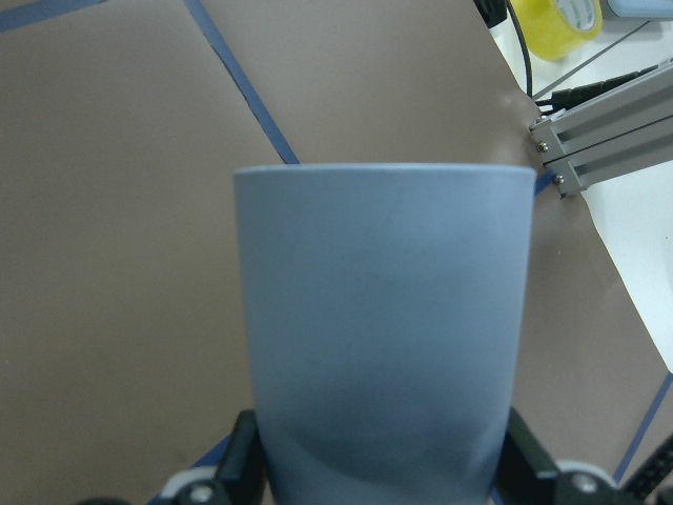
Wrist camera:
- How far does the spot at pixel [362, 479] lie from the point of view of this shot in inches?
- Approximately 4.5 inches
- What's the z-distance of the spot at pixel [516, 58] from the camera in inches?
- Approximately 20.6 inches
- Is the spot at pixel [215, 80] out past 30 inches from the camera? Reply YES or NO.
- NO
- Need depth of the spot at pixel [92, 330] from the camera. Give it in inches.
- Approximately 9.3 inches
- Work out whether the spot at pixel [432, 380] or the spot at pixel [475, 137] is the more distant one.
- The spot at pixel [475, 137]
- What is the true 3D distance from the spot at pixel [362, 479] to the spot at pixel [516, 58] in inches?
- Approximately 20.5 inches
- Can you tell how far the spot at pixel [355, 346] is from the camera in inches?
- Approximately 4.1 inches
